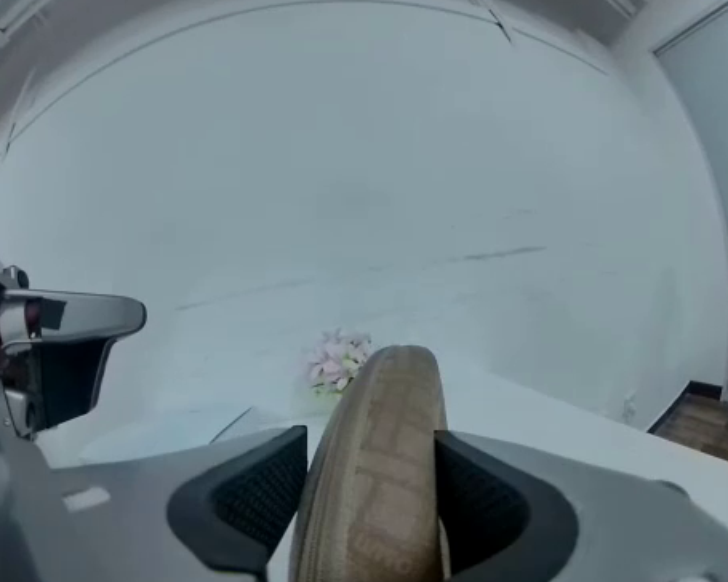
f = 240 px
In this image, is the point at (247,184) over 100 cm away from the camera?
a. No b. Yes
a
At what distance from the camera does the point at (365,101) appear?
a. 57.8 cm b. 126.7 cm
a
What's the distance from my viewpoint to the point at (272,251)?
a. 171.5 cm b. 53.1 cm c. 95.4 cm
b
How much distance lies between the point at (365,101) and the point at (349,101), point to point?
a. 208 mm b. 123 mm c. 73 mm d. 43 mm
d
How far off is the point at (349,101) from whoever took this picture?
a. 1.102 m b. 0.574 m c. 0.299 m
b
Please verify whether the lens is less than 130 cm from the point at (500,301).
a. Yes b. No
a
